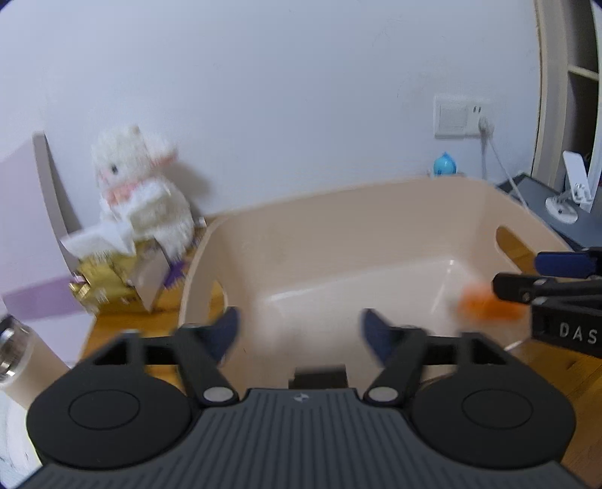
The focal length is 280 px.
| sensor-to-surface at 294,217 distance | 11.0 in. |
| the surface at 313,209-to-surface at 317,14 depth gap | 2.9 in. |
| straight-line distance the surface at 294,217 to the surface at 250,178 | 10.2 in. |
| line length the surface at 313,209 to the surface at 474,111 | 19.4 in. |
